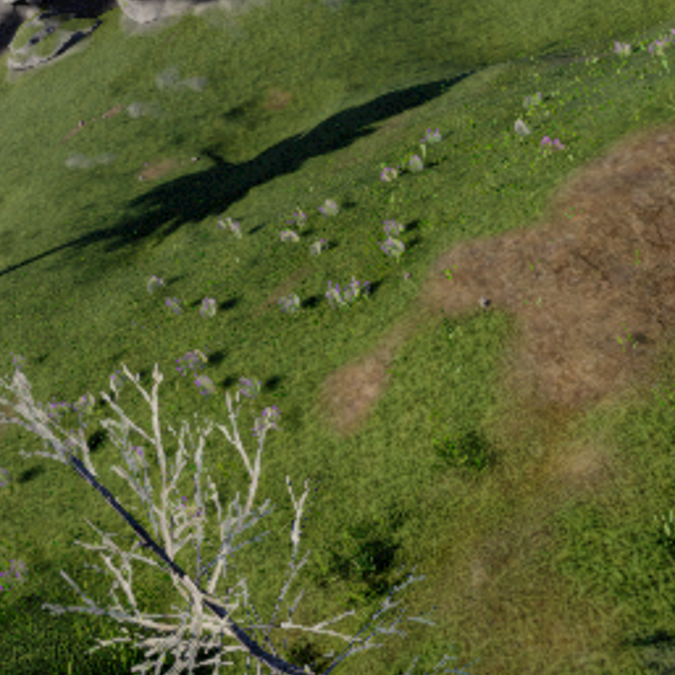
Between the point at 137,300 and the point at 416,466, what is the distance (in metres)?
11.9

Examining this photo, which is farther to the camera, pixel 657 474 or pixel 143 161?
pixel 143 161

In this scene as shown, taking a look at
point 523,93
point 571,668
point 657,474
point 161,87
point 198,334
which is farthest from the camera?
point 161,87

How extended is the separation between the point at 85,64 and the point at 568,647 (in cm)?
4377

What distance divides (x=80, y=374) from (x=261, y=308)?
5723 mm

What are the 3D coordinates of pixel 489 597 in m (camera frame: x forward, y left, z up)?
(14.06, -2.11, -3.73)

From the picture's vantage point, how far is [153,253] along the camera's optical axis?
30.6 metres

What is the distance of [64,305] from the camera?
28.1 metres

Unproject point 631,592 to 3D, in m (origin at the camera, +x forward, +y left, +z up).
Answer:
(13.25, -3.87, -3.33)

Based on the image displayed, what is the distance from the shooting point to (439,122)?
30.7 metres

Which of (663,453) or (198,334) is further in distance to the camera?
(198,334)

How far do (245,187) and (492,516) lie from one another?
19.6 metres

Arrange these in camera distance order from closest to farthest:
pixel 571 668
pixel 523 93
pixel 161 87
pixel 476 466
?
pixel 571 668, pixel 476 466, pixel 523 93, pixel 161 87

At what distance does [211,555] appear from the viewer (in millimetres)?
17551

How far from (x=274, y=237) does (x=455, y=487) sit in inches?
486

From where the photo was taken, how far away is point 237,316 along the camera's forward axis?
23457 mm

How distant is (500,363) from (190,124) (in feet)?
84.9

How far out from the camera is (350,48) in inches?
1621

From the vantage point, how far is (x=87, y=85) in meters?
44.5

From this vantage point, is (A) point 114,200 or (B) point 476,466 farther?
(A) point 114,200

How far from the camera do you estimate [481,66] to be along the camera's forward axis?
37331 mm

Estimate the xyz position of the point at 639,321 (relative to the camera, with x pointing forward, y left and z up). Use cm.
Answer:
(1701, -544, 46)

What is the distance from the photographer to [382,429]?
17.9 meters
